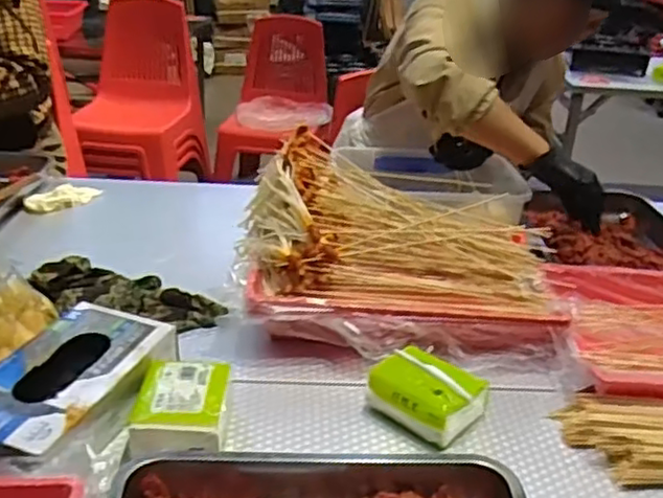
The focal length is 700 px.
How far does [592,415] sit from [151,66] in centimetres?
202.2

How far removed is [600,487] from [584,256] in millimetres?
443

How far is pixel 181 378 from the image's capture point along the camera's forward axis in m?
0.71

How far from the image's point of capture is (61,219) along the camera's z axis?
46.55 inches

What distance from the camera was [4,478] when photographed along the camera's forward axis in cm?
54.8

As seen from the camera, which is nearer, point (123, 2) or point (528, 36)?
point (528, 36)

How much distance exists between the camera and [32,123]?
150.5 cm

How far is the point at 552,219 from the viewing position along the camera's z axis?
117.4 centimetres

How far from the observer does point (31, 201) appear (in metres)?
1.16

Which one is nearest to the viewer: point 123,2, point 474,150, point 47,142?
point 474,150

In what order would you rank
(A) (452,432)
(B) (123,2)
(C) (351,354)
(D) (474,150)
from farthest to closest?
(B) (123,2) > (D) (474,150) > (C) (351,354) > (A) (452,432)

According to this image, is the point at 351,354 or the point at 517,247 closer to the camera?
the point at 351,354

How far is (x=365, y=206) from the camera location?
950mm

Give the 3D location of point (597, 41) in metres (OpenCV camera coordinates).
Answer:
(0.957, -0.747, 2.513)

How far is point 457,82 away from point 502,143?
0.12 m

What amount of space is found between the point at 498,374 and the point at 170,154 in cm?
161.2

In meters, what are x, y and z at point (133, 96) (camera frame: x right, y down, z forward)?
(-0.660, -0.507, 2.329)

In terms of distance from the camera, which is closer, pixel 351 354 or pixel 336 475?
pixel 336 475

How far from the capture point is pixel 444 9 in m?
1.24

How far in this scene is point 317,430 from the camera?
2.413 ft

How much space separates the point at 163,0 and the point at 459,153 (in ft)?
5.02

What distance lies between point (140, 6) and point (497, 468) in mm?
2106

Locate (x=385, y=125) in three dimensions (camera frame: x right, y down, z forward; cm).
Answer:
(10.7, -24.5, 138.3)
